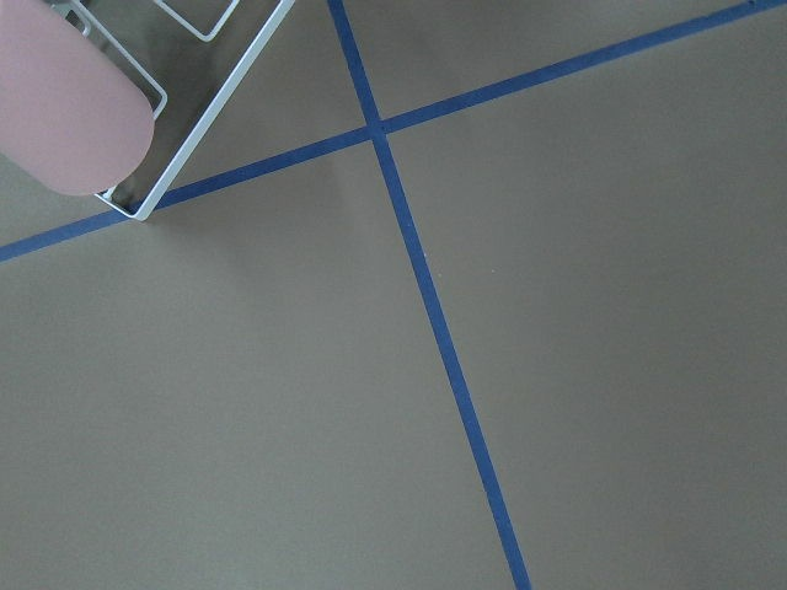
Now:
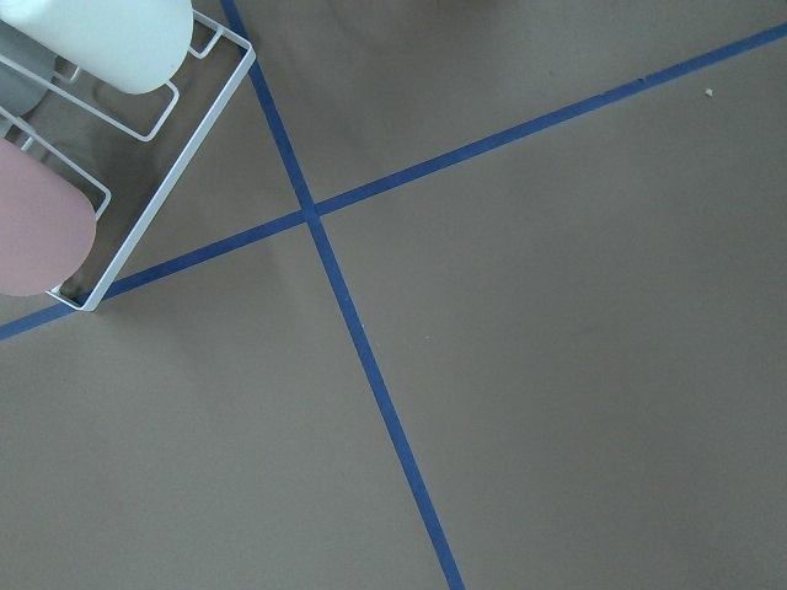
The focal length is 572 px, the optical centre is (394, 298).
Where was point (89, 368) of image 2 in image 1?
[139, 279]
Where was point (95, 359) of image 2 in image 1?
[146, 270]
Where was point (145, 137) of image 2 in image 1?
[205, 36]
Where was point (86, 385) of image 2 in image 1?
[136, 296]
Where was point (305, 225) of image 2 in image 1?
[370, 143]
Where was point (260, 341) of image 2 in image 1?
[316, 263]
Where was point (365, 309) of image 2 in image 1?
[428, 236]
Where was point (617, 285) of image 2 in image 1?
[703, 229]
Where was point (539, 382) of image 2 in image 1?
[607, 327]
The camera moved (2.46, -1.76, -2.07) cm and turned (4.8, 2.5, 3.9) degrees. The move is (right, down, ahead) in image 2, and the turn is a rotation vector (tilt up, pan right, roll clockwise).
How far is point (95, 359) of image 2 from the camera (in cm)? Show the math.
Match in image 1: (146, 270)
Lens distortion: small
With the camera's turn undone = (146, 270) rotated by (-4.8, -2.5, -3.9) degrees = (116, 336)
Parallax in y = 336 - 359 = -23 px
Pixels from centre = 336 - 298 = 38 px
Depth = (focal length * move down - pixels from centre * move ahead) / parallax = (572 * (-1.76) - 38 * (-2.07)) / (-23) = (-1006.72 - (-78.66)) / (-23) = -928.06 / (-23) = 40.4 cm
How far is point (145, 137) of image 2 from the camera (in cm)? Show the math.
Match in image 1: (205, 36)
Lens distortion: small
With the camera's turn undone = (205, 36) rotated by (-4.8, -2.5, -3.9) degrees = (168, 102)
Parallax in y = 102 - 137 = -35 px
Pixels from centre = 102 - 298 = -196 px
Depth = (focal length * move down - pixels from centre * move ahead) / parallax = (572 * (-1.76) - (-196) * (-2.07)) / (-35) = (-1006.72 - 405.72) / (-35) = -1412.44 / (-35) = 40.4 cm
